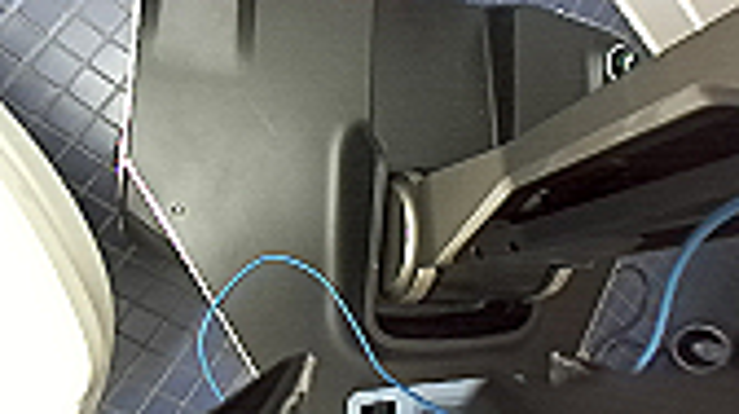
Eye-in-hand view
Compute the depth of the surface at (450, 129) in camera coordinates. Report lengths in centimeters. 50.4
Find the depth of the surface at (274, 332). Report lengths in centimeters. 37.4
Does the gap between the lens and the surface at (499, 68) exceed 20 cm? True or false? true
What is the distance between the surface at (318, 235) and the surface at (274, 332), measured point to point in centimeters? 10.2
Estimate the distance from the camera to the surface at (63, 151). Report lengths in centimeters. 58.9
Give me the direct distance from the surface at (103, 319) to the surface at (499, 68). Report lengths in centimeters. 51.7
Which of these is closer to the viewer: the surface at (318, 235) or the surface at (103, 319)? surface at (103, 319)
